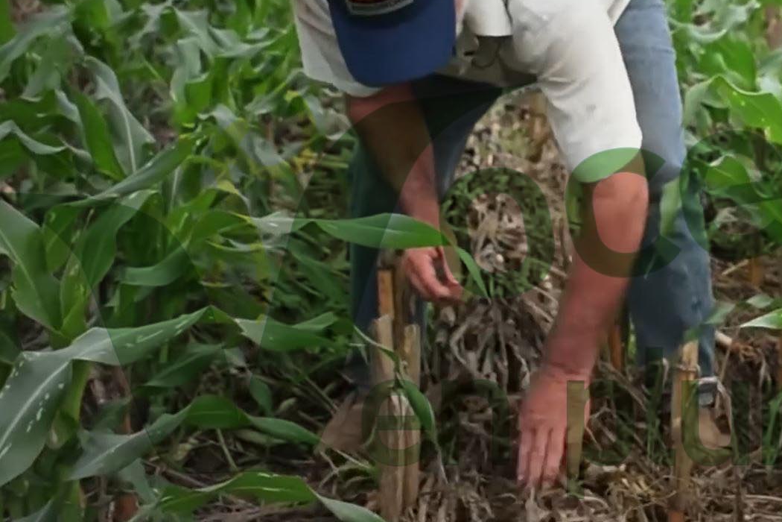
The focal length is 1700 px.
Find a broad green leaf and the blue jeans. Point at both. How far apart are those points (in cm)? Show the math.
Broad green leaf: pixel (127, 340), depth ≈ 214.8 cm
Blue jeans: pixel (660, 125), depth ≈ 269.2 cm
Offset across the image ≈ 77.0 cm
Depth offset = 269.2 - 214.8 = 54.4 cm
Total distance = √(offset across the image² + depth offset²) = √(77.0² + 54.4²) = 94.3 cm
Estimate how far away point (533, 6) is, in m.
2.437
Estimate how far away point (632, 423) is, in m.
2.842
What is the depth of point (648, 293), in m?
2.763
